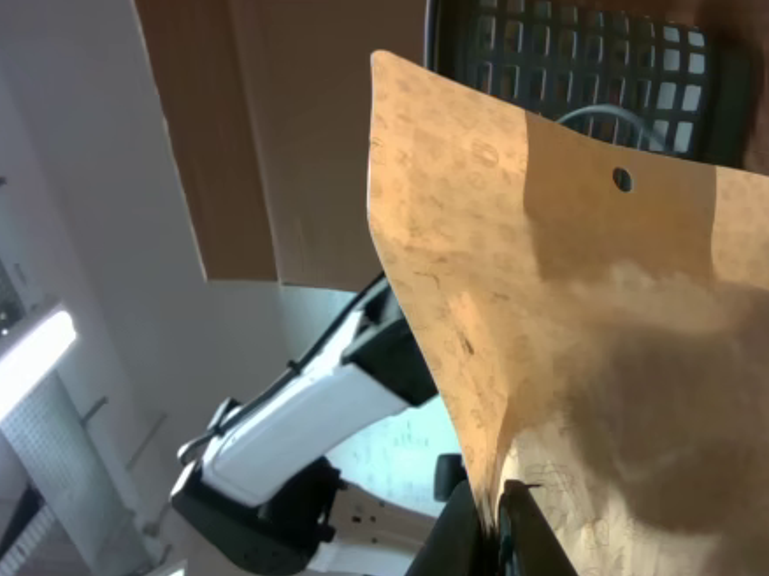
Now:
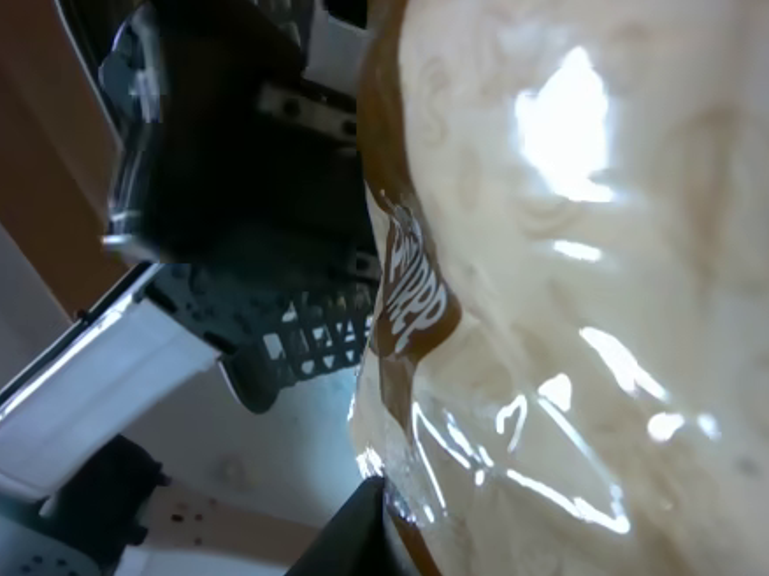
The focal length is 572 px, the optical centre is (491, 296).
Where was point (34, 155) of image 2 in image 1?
[229, 107]
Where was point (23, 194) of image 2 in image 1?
[206, 138]
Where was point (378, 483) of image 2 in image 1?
on the gripper
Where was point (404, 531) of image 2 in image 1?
moved
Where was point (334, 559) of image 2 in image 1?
on the gripper
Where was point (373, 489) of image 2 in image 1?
on the gripper
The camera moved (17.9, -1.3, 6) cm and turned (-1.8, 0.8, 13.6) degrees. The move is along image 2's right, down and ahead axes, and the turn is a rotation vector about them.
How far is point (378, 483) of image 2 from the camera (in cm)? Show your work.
Match in image 1: it moves with the camera, so can't triangulate
Estimated depth ≈ 8.7 cm
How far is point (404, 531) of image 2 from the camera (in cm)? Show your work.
Match in image 1: it moved, so can't triangulate
Estimated depth ≈ 7.8 cm
